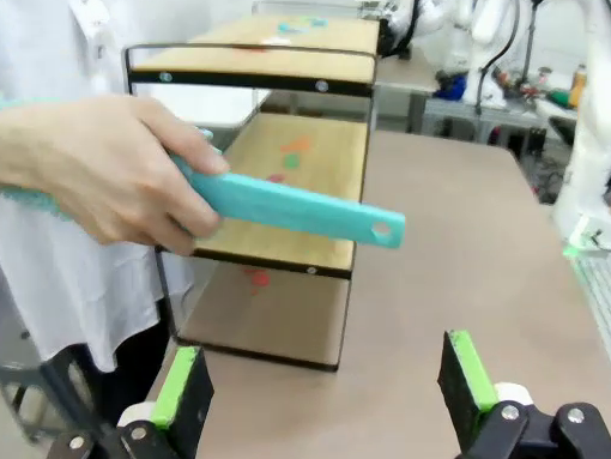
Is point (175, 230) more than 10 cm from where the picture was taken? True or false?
True.

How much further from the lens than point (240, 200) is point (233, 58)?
8.3 cm.

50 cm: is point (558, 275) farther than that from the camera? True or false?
True.

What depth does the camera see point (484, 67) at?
189.2 cm.

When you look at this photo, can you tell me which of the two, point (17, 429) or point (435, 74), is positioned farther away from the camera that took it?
Point (435, 74).

